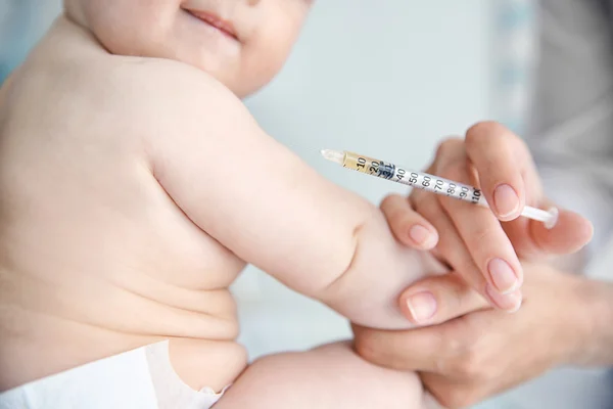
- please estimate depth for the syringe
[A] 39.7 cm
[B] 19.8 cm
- A
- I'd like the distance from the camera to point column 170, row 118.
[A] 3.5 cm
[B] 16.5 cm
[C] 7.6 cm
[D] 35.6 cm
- D
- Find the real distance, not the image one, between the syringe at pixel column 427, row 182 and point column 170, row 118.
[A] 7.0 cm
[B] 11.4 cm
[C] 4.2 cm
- B
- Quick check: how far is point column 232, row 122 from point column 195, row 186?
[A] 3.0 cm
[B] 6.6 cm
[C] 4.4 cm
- A
